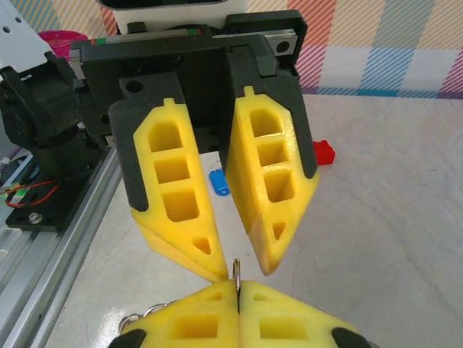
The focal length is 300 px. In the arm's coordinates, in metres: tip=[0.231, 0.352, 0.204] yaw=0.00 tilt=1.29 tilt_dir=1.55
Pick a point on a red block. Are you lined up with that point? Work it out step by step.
Red block: pixel (325, 152)
Where the gripper would land if lowered vertically: below the image
Gap right in the image ~ 0.137 m
Gap up in the image ~ 0.302 m
Image right, in the arm's axes = (cos(yaw), sin(yaw)) = (cos(0.00), sin(0.00)) = (1.000, 0.000)
Image up, in the arm's axes = (-sin(yaw), cos(yaw)) = (0.000, 1.000)
Move = gap right * image right + gap up * image up = 0.137 * (1.000, 0.000) + 0.302 * (0.000, 1.000) = (0.137, 0.302) m
New position = tip + move = (0.231, 0.352) + (0.137, 0.302) = (0.368, 0.654) m
Length of the move = sqrt(0.137**2 + 0.302**2) = 0.332 m
Lined up (within 0.02 m)? 0.332 >= 0.02, so no
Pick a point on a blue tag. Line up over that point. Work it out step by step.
Blue tag: pixel (218, 179)
Where the gripper would land if lowered vertically: below the image
Gap right in the image ~ -0.014 m
Gap up in the image ~ 0.258 m
Image right, in the arm's axes = (cos(yaw), sin(yaw)) = (cos(0.00), sin(0.00)) = (1.000, 0.000)
Image up, in the arm's axes = (-sin(yaw), cos(yaw)) = (0.000, 1.000)
Move = gap right * image right + gap up * image up = -0.014 * (1.000, 0.000) + 0.258 * (0.000, 1.000) = (-0.014, 0.258) m
New position = tip + move = (0.231, 0.352) + (-0.014, 0.258) = (0.217, 0.610) m
Length of the move = sqrt((-0.014)**2 + 0.258**2) = 0.258 m
Lined up to begin with (within 0.02 m)? 0.258 >= 0.02, so no
